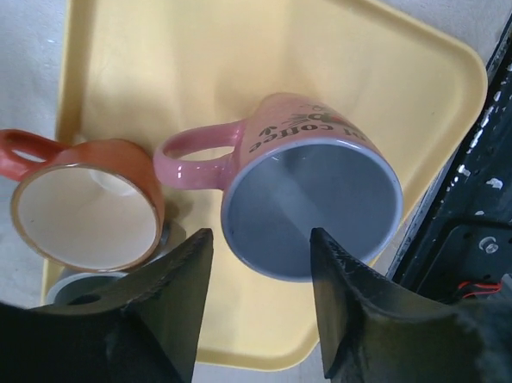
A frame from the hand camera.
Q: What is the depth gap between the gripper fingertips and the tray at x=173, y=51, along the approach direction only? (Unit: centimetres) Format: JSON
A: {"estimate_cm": 8.5}
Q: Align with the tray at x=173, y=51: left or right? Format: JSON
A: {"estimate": "left"}
